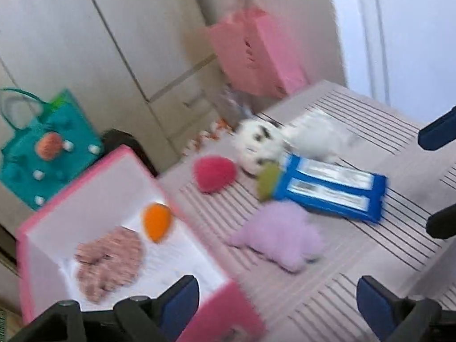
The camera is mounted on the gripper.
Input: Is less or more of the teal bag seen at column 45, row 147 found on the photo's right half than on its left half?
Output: Less
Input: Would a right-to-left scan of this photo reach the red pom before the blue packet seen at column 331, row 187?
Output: No
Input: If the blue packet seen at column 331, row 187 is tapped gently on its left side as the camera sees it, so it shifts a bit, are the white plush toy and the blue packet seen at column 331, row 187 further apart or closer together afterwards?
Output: Further apart
